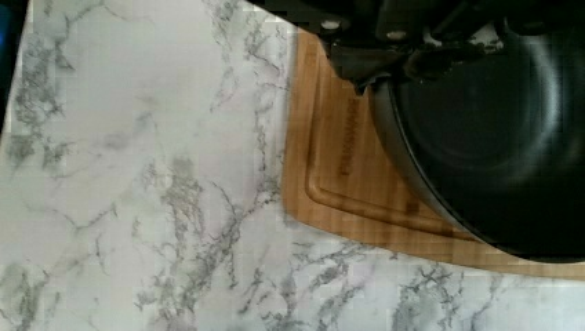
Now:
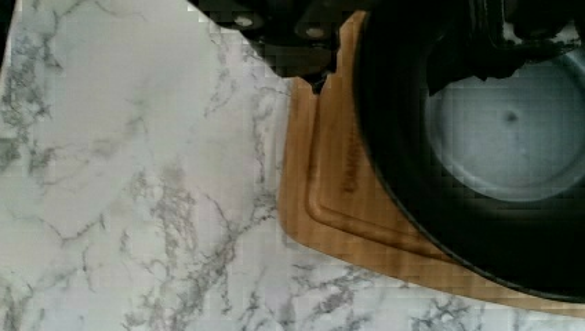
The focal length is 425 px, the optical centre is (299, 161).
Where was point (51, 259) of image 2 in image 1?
[66, 246]
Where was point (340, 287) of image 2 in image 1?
[336, 261]
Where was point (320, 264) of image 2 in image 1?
[318, 241]
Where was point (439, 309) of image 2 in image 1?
[424, 277]
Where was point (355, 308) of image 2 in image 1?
[349, 278]
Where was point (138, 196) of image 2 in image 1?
[149, 185]
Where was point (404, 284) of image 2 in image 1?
[394, 255]
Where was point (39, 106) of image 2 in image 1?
[52, 105]
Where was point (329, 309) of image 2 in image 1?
[326, 281]
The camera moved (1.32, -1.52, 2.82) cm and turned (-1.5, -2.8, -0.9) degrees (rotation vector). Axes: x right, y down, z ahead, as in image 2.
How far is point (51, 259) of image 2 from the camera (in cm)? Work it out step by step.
Same point in image 1: (66, 246)
Lens distortion: small
Without the rotation = (66, 246) rotated by (1.5, 2.8, 0.9) degrees = (92, 229)
Disparity in x = 92 - 51 = 41 px
Pixels from centre = 92 - 299 = -207 px
Depth = (focal length · move right - pixels from centre · move ahead) / disparity = (425 · 1.32 - (-207) · 2.82) / 41 = (561 - (-583.74)) / 41 = 1144.74 / 41 = 27.9 cm
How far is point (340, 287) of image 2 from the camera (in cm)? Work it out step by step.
Same point in image 1: (336, 261)
Lens distortion: small
Without the rotation = (336, 261) rotated by (1.5, 2.8, 0.9) degrees = (355, 251)
Disparity in y = 251 - 287 = -36 px
Pixels from centre = 251 - 161 = 90 px
Depth = (focal length · move down - pixels from centre · move ahead) / disparity = (425 · (-1.52) - 90 · 2.82) / (-36) = (-646 - 253.8) / (-36) = -899.8 / (-36) = 25.0 cm
